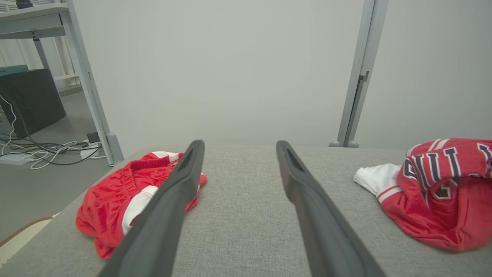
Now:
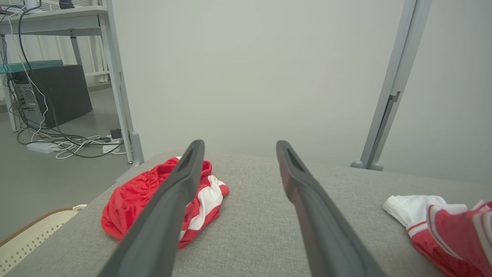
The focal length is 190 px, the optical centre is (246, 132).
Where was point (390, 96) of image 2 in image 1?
[360, 76]
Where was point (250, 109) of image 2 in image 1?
[227, 99]
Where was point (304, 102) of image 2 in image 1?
[279, 88]
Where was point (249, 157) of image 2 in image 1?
[227, 146]
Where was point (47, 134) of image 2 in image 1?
[19, 145]
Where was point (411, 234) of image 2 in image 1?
[381, 200]
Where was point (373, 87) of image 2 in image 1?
[344, 69]
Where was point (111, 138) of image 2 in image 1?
[89, 143]
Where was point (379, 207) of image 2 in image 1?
[350, 179]
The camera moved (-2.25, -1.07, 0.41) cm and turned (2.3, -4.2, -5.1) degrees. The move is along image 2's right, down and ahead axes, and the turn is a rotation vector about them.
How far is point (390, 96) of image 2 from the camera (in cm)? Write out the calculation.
Same point in image 1: (360, 76)
Lens distortion: small
Corrected for the turn = (360, 76) rotated by (-2.3, 4.2, 5.1) degrees = (383, 93)
Disparity in x = 383 − 390 = -7 px, too small to triangulate
Depth by eye ≈ 61.1 cm
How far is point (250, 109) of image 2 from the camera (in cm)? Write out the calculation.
Same point in image 1: (227, 99)
Lens distortion: small
Corrected for the turn = (227, 99) rotated by (-2.3, 4.2, 5.1) degrees = (244, 106)
Disparity in x = 244 − 250 = -6 px, too small to triangulate
Depth by eye ≈ 71.3 cm
